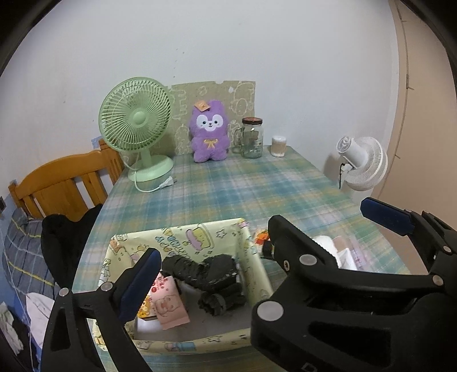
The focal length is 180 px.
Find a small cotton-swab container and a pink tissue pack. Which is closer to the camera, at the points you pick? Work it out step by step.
Small cotton-swab container: at (278, 146), depth ≈ 62.0 cm
Pink tissue pack: at (168, 303), depth ≈ 19.1 cm
Depths: 19.1 < 62.0
Closer to the camera: pink tissue pack
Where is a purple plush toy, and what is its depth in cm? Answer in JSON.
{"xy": [210, 132], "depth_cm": 56.1}
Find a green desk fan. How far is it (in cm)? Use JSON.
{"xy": [137, 126], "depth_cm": 38.5}
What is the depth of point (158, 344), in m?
0.110
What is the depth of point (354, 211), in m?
0.384
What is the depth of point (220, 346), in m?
0.114
